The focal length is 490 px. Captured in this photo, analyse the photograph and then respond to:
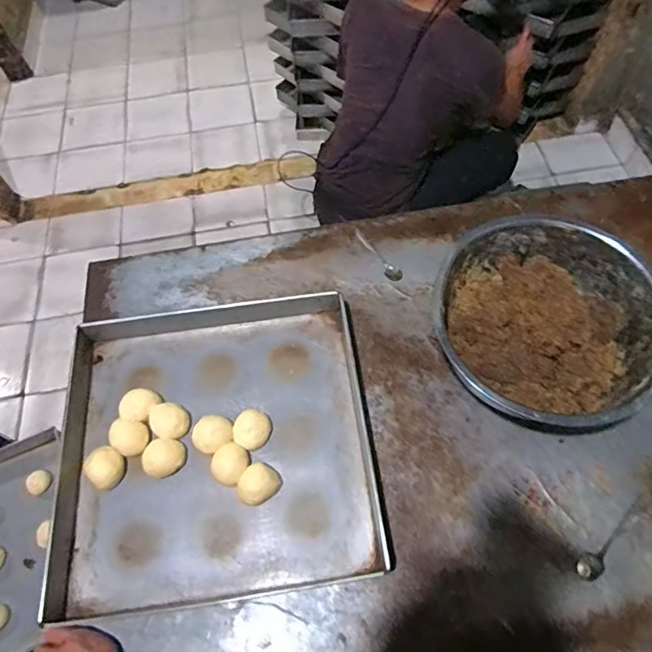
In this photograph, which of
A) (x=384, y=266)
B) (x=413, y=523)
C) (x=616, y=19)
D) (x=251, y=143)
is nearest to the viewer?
(x=413, y=523)

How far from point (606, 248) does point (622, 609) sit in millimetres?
525

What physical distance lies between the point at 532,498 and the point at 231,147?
199.4 centimetres

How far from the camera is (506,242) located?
83.6 centimetres

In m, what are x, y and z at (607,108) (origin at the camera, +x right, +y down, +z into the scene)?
(1.135, -0.874, 1.957)

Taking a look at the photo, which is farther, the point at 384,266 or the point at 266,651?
the point at 384,266

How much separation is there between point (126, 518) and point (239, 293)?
1.376 ft

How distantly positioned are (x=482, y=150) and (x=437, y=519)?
3.746 ft

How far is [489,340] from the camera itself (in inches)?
31.12

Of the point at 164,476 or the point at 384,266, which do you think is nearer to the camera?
the point at 164,476

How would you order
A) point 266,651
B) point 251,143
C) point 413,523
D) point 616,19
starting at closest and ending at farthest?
1. point 266,651
2. point 413,523
3. point 616,19
4. point 251,143

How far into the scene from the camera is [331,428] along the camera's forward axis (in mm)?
771

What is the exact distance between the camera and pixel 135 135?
2.33 metres

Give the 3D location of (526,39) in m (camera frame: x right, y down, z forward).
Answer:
(0.693, -0.991, 1.682)

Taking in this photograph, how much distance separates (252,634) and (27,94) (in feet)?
8.53

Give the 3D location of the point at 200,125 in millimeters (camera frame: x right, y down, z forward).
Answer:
(-582, -926, 2248)

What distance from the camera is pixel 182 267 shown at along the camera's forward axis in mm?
927

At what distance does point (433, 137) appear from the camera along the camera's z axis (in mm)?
1401

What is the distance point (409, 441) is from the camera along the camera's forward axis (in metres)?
0.77

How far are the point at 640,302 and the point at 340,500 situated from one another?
1.805 ft

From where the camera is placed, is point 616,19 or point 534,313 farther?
point 616,19

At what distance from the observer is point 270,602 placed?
0.68 m

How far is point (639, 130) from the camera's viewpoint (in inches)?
74.72
